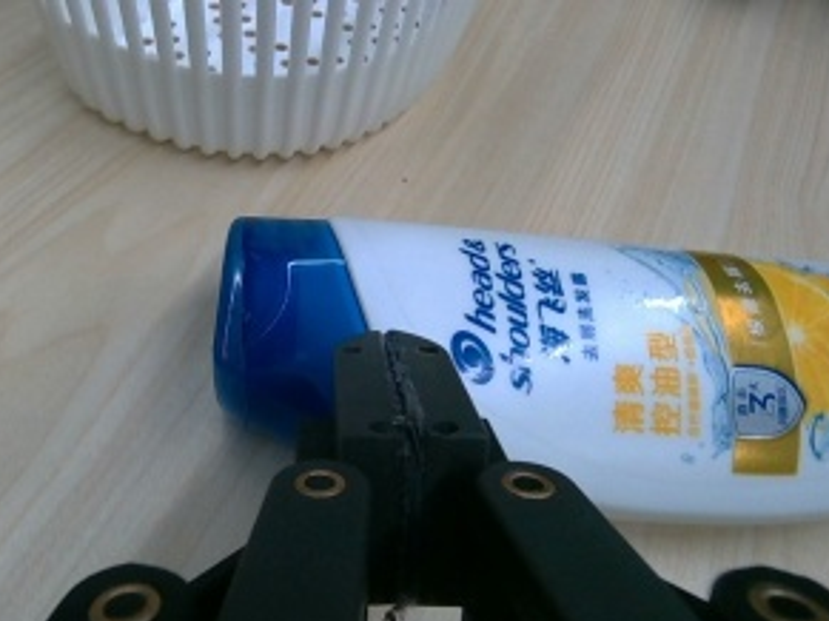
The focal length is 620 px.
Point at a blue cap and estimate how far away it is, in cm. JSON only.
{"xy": [292, 311], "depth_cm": 9.9}
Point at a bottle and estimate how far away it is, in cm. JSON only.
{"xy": [710, 380], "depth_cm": 11.9}
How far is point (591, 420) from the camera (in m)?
0.113
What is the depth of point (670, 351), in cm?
12.0
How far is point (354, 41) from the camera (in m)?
0.148
